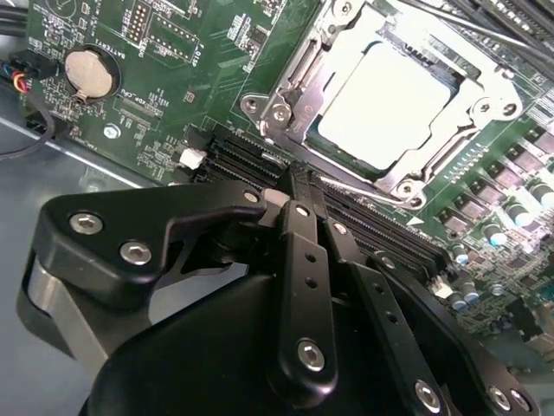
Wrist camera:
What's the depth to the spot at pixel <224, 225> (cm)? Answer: That's 10 cm.
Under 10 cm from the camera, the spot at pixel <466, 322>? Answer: No.
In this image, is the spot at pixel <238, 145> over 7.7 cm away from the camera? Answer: Yes.
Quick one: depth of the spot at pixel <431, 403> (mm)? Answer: 63 mm.
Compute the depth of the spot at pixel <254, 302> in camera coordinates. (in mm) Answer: Approximately 78 mm.
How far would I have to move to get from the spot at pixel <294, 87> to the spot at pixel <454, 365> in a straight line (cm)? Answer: It comes to 11 cm.
